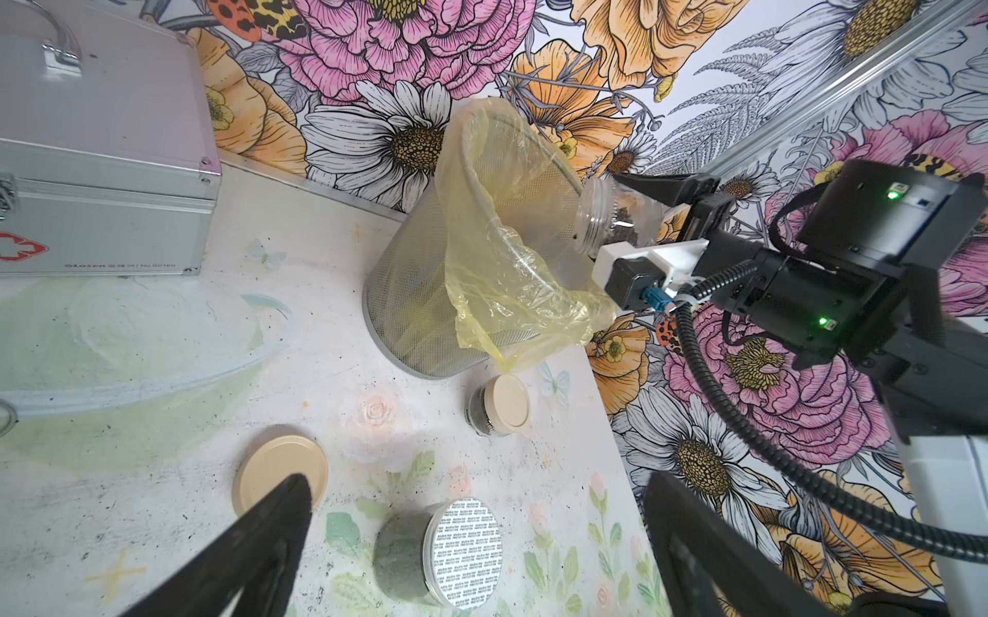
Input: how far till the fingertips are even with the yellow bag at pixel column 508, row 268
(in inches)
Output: 8.7in
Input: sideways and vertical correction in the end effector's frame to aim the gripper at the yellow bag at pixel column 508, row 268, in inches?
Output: 0.9in right / 1.1in down
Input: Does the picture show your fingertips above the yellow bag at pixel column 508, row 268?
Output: no
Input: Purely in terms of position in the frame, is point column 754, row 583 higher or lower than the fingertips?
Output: lower
